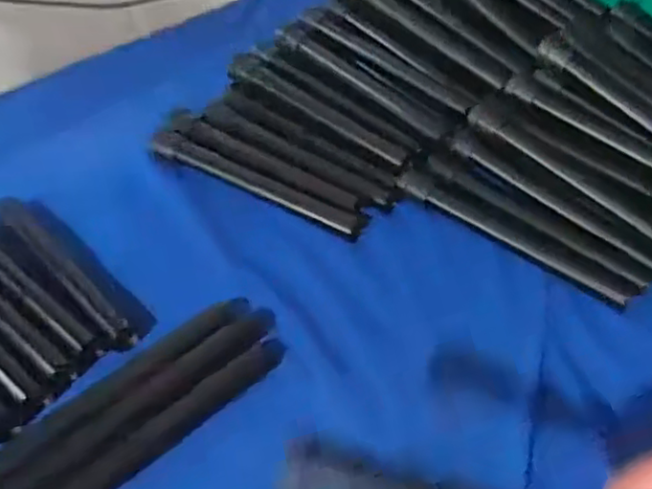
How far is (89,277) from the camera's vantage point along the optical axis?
615mm

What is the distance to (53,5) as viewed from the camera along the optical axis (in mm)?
1060

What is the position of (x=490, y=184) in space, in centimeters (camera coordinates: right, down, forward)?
(16.8, -6.1, 63.2)

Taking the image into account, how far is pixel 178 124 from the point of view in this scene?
742mm

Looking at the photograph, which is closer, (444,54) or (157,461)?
(157,461)

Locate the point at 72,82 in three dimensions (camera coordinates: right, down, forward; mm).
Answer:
(-347, -229, 1020)

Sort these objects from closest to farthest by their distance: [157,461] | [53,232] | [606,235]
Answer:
[157,461]
[606,235]
[53,232]

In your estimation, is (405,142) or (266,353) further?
(405,142)

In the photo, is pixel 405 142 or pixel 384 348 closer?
pixel 384 348

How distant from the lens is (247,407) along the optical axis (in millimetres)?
520

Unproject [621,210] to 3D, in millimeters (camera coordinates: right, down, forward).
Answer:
(281, -33, 574)

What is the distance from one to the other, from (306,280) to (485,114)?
0.831 feet

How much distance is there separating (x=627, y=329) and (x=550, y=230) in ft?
0.401

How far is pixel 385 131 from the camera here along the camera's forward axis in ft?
2.241

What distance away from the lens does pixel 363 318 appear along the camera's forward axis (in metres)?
0.562

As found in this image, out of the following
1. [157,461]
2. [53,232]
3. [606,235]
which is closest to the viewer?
[157,461]

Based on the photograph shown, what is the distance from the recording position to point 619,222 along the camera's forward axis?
57.1 cm

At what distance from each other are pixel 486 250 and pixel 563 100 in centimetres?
18.8

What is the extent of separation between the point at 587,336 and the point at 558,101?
25.8cm

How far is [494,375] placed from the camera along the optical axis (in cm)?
51.2

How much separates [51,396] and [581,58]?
23.05 inches

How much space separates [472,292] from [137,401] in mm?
284

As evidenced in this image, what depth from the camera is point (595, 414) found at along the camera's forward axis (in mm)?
468
